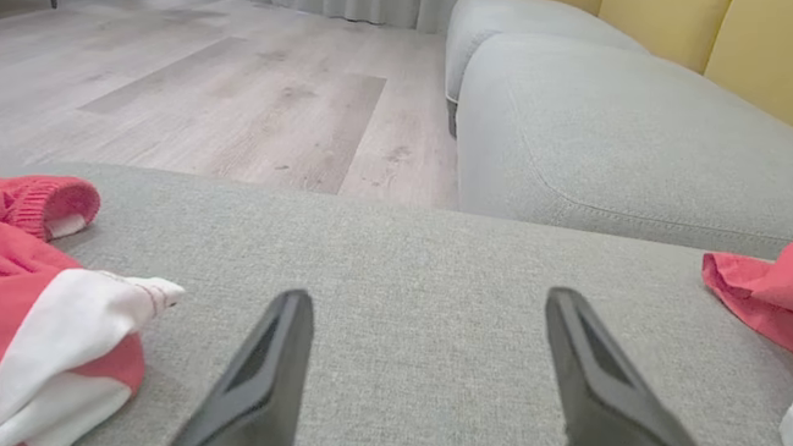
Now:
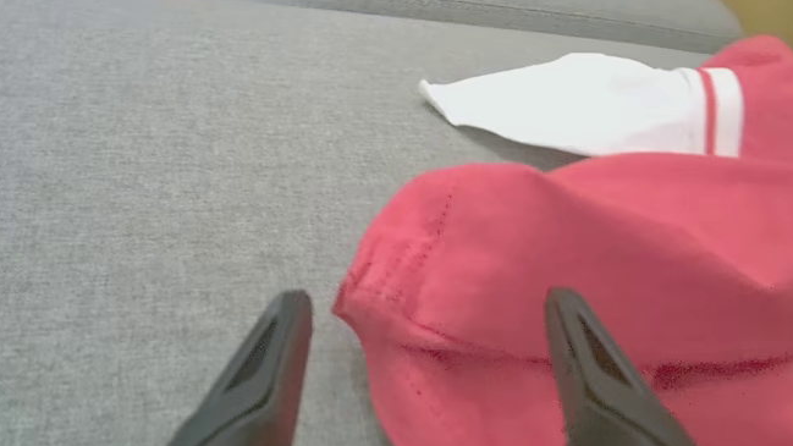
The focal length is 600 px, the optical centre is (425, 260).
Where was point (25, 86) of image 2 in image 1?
[430, 284]
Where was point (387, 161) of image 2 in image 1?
[697, 370]
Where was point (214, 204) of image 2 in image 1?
hidden
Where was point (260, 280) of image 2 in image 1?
out of view
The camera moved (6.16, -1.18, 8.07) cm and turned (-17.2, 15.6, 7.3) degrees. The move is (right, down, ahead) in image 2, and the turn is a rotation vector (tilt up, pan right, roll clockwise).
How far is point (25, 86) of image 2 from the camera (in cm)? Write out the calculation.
Match in image 1: (430, 284)
Lens distortion: too large to triangulate
Estimated depth ~ 21.8 cm
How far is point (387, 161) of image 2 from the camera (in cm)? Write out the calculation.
Match in image 1: (697, 370)
Lens distortion: small
Without the rotation = (697, 370) rotated by (17.2, -15.6, -7.3) degrees = (516, 164)
Parallax in x = 516 - 387 = 129 px
Pixels from centre = 516 - 425 = 91 px
Depth = (focal length * move right - pixels from centre * move ahead) / parallax = (600 * 6.16 - 91 * 8.07) / 129 = (3696 - 734.37) / 129 = 2961.63 / 129 = 23.0 cm
